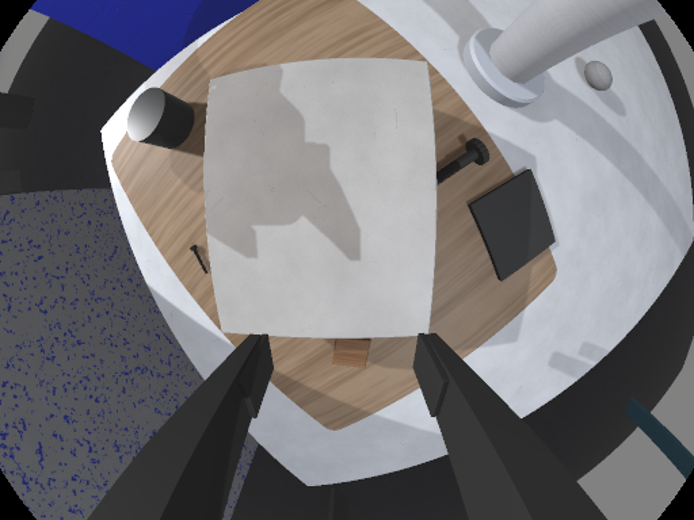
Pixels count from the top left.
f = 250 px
nearest to cam (the tile near (513,224)|the spot at pixel (586,359)): the tile near (513,224)
camera-to-block near (351,352) distance: 203 millimeters
camera depth of the spot at pixel (460,19): 158 millimeters
closer to viewer the bolt near (473,153) vs the spot at pixel (442,272): the bolt near (473,153)
